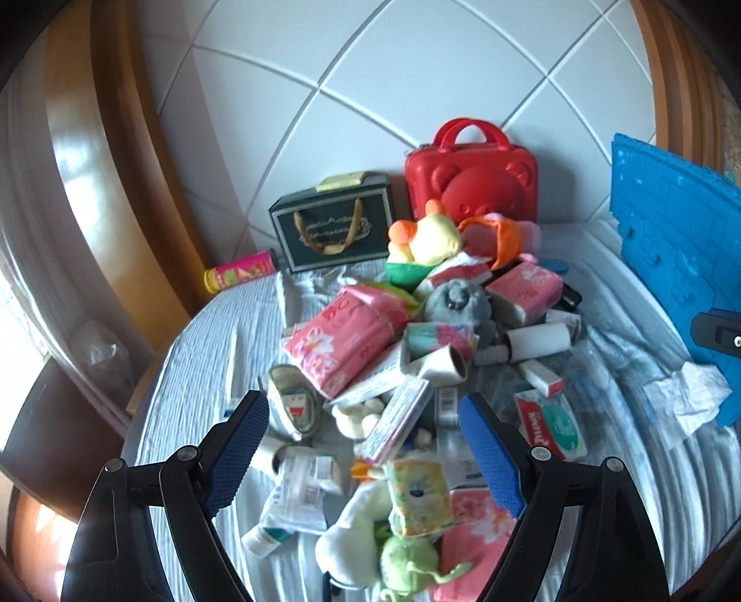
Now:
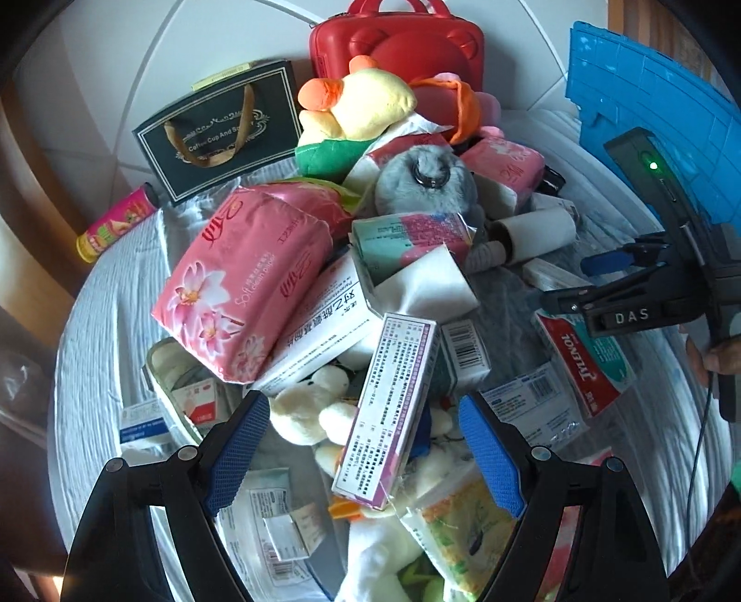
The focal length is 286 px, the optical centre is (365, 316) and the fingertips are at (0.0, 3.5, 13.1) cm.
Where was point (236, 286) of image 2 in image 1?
[338, 346]
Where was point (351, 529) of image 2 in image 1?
[359, 487]
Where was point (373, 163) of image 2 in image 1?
[430, 285]
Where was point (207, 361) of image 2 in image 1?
[313, 379]
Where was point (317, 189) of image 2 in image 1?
[393, 297]
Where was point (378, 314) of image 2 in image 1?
[405, 375]
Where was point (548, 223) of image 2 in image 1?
[544, 335]
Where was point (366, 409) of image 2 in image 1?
[385, 416]
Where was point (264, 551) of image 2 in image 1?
[303, 487]
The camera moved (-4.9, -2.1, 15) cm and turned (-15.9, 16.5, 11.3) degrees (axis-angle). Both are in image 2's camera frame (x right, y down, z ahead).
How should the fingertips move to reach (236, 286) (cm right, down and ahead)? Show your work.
Same point in image 1: (338, 346)
Lens distortion: too large to triangulate
Estimated depth ≈ 15.2 cm
Right of the camera ≈ -7.4 cm
Down from the camera ≈ -1.7 cm
Offset = (right, down, depth) − fingertips = (-7.4, -1.7, 15.2) − (0.0, 3.5, 13.1) = (-7.4, -5.2, 2.1) cm
If I closed now, would that point be between the fingertips? no
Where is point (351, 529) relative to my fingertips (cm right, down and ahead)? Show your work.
Same point in image 1: (359, 487)
Lens distortion: too large to triangulate
Estimated depth ≈ 13.4 cm
Right of the camera ≈ -0.8 cm
Down from the camera ≈ 12.6 cm
Offset = (right, down, depth) − fingertips = (-0.8, 12.6, 13.4) − (0.0, 3.5, 13.1) = (-0.8, 9.1, 0.3) cm
If I closed now, would that point be between the fingertips? no
